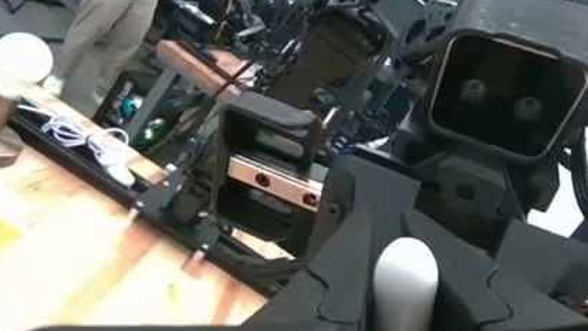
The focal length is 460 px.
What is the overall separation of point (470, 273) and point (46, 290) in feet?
1.611

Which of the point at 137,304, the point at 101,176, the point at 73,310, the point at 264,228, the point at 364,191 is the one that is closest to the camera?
the point at 364,191

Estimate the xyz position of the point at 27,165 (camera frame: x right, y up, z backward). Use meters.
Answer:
(-0.339, 0.001, -0.629)

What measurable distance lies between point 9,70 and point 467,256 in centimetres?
60.9

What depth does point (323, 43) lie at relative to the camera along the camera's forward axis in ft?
1.709

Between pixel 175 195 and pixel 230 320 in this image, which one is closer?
pixel 230 320

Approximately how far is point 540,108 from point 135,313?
48.0 cm

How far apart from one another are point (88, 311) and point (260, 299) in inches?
10.28

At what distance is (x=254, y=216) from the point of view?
0.650 ft

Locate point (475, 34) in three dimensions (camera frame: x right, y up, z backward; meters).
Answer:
(0.056, 0.041, -0.137)

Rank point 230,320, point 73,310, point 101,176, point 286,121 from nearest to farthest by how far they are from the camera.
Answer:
point 286,121, point 73,310, point 230,320, point 101,176

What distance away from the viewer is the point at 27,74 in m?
0.563

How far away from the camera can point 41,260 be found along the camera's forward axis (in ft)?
1.644

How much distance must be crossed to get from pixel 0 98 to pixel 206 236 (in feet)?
1.002

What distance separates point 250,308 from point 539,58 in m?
0.579

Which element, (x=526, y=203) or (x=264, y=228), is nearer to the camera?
(x=526, y=203)

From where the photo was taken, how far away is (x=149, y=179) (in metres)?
0.762

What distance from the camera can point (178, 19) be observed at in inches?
149.65

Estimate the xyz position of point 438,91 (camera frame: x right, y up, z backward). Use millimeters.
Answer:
(50, 26, -154)

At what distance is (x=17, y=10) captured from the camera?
3.807 m

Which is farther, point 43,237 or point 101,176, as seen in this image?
point 101,176

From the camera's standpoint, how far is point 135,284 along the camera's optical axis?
1.812 ft

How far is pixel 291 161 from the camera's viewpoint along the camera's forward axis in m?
0.184
